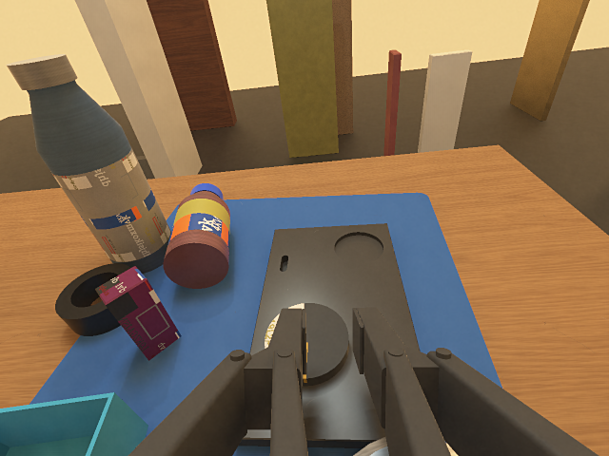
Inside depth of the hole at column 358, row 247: 0.3 centimetres
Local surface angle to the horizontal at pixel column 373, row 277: 0 deg
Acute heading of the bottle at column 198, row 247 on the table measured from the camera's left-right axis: 80 deg
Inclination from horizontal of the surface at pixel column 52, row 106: 67 deg
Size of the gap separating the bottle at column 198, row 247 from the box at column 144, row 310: 2.6 centimetres
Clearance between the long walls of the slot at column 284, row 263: 0.5 centimetres
